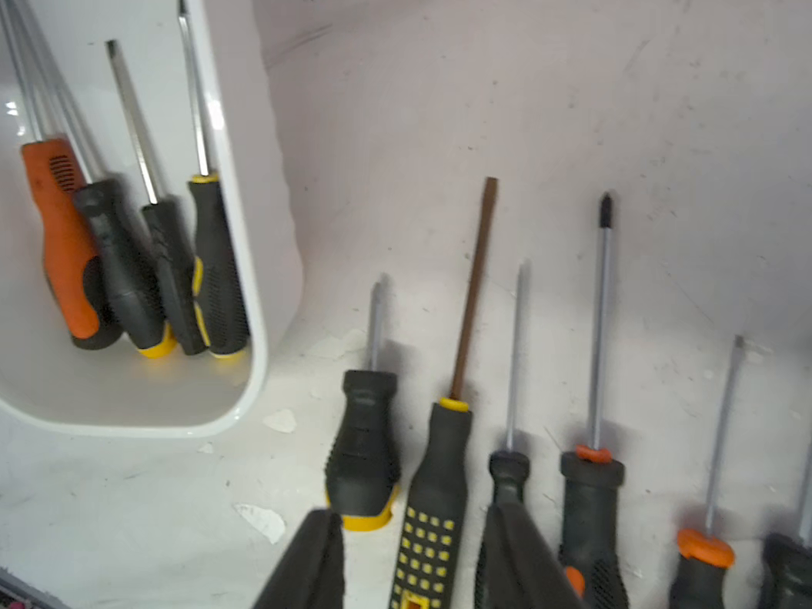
<question>If the robot moves its gripper to the right, does the gripper move away from the flat-blade screwdriver at (590, 469)?</question>
<answer>no</answer>
<question>are the fingers sitting to the right of the black-handled screwdriver at (508, 466)?</question>
<answer>no</answer>
